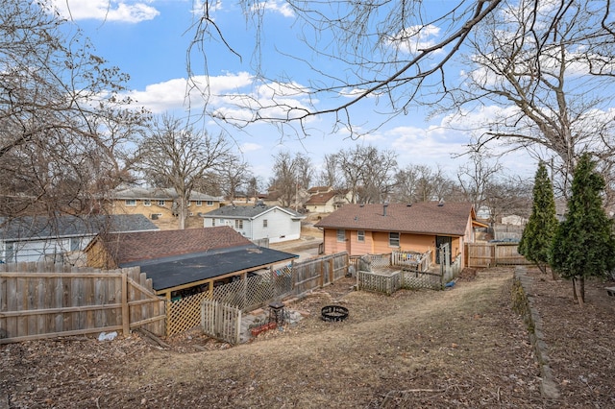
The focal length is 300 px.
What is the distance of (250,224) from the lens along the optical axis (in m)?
27.0

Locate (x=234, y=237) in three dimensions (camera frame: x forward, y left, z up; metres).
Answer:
(15.02, 3.58, -1.64)

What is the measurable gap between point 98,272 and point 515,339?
7.99 meters

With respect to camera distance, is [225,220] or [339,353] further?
[225,220]

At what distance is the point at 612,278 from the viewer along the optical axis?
25.1 feet

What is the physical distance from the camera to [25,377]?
4.25m

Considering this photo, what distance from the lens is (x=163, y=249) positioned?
12102 millimetres

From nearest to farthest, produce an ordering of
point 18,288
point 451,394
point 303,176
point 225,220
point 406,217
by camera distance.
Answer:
1. point 451,394
2. point 18,288
3. point 406,217
4. point 225,220
5. point 303,176

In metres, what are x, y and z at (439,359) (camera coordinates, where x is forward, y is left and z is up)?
(4.29, -1.87, -2.19)

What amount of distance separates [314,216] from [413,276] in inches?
1504

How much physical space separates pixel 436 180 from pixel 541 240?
37.5 m

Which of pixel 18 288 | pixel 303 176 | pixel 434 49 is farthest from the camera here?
pixel 303 176

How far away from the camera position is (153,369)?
4855mm

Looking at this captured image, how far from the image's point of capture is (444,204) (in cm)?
1917

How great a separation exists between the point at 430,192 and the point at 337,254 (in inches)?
1394

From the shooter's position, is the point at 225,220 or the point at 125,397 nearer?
the point at 125,397

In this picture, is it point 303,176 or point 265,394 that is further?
point 303,176

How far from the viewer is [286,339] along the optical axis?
7.07 metres

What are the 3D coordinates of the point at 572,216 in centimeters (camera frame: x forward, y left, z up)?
(611, -532, -24)

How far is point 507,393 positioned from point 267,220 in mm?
25400

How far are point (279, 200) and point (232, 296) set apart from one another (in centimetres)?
4926

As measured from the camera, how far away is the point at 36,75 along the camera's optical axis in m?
4.31

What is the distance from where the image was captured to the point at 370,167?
4300 centimetres
